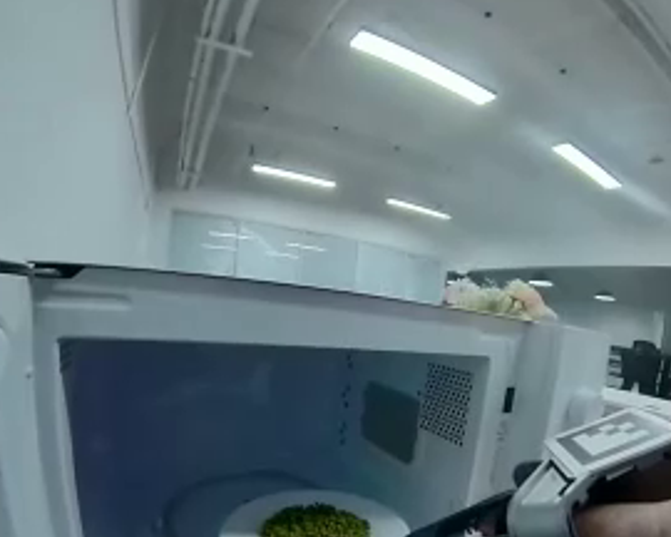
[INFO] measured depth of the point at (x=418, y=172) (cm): 585
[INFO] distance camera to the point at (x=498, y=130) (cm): 432
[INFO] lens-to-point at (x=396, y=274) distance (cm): 615
